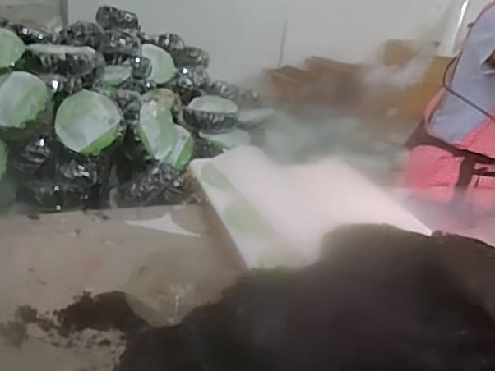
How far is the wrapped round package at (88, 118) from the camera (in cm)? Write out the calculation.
Edge pixels: (54, 120), (122, 119)
Physical span ≈ 16.6 cm
Span in pixels = √((122 - 54)² + (120 - 119)²) = 68 px
Focal length ≈ 550 px
Depth = focal length · physical span / span in pixels = 550 · 16.6 / 68 = 134.3 cm
